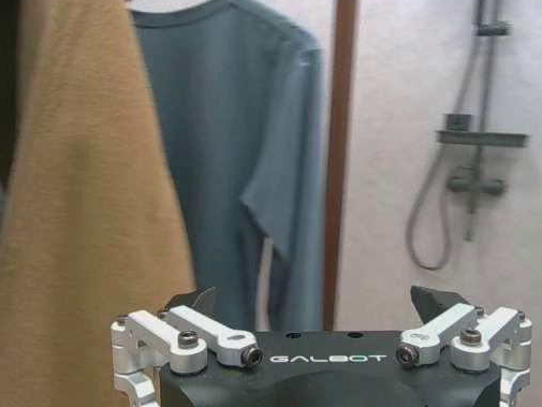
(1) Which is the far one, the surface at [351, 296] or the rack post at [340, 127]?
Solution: Between the surface at [351, 296] and the rack post at [340, 127], the object deeper in the scene is the surface at [351, 296].
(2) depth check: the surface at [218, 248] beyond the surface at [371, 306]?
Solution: No
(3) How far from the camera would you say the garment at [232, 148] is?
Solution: The garment at [232, 148] sits 0.550m from the camera.
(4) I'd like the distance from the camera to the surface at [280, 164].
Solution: The scene depth at the surface at [280, 164] is 0.532m.
